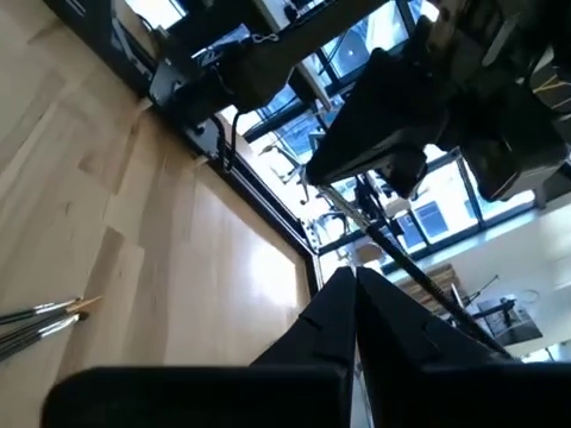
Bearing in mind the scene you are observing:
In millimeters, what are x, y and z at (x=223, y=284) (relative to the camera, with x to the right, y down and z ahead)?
(-75, 87, 483)

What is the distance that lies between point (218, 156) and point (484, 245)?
15.015ft

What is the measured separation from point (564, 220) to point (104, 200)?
504.8 cm

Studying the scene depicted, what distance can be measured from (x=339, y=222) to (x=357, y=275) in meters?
4.240

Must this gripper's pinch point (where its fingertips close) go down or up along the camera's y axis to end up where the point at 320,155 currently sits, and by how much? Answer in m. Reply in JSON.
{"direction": "up", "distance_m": 0.051}

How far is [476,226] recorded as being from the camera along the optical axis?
4345 millimetres

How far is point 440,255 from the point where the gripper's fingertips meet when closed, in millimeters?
4890

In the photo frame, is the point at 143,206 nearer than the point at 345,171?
No

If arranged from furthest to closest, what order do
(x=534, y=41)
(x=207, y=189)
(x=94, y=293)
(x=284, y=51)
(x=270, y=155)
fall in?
1. (x=270, y=155)
2. (x=207, y=189)
3. (x=284, y=51)
4. (x=94, y=293)
5. (x=534, y=41)

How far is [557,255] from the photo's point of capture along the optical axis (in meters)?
4.196

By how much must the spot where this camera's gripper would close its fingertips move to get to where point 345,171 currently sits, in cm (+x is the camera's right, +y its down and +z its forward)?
(1.3, -4.3, 11.2)

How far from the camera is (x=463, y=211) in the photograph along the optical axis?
14.215ft

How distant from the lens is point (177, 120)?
0.531 m

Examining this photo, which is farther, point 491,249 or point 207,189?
point 491,249

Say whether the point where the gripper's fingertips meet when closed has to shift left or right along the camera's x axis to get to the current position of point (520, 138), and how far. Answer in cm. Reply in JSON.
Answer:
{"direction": "right", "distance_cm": 11.1}

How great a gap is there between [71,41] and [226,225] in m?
0.281

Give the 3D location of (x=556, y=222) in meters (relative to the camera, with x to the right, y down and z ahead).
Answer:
(3.128, 0.104, 4.155)

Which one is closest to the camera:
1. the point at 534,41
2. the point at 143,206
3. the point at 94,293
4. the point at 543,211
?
the point at 534,41

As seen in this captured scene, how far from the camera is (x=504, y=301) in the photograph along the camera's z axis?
3.107m

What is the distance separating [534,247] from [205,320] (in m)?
4.887

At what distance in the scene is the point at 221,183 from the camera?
2.003ft

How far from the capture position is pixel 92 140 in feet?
1.313

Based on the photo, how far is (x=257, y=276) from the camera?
0.573 meters

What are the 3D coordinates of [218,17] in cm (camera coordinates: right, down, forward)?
(-13.3, -39.3, 78.3)

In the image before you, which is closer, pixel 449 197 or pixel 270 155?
pixel 270 155

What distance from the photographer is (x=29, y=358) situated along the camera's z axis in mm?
256

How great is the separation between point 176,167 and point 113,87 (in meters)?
0.116
